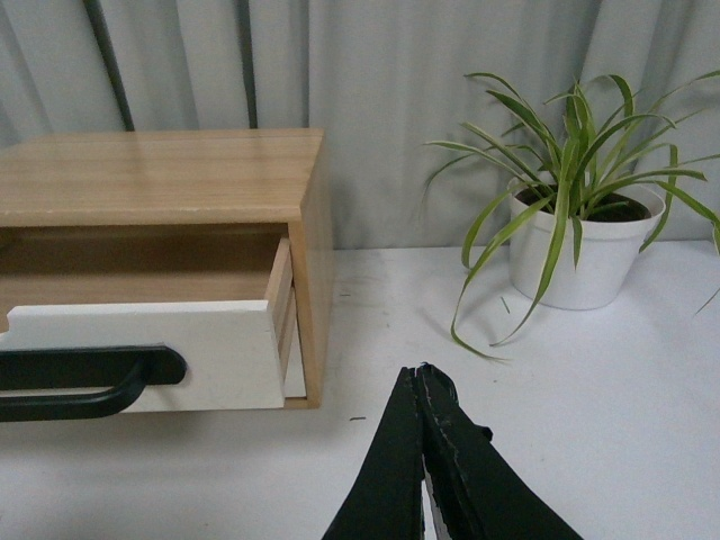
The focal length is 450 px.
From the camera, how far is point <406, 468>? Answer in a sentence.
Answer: I'd estimate 6.9 centimeters.
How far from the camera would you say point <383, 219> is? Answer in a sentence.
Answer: That's 68.6 centimeters.
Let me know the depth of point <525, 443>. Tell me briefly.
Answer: Around 40.3 centimeters.
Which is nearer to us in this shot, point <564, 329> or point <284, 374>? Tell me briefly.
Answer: Closer: point <284, 374>
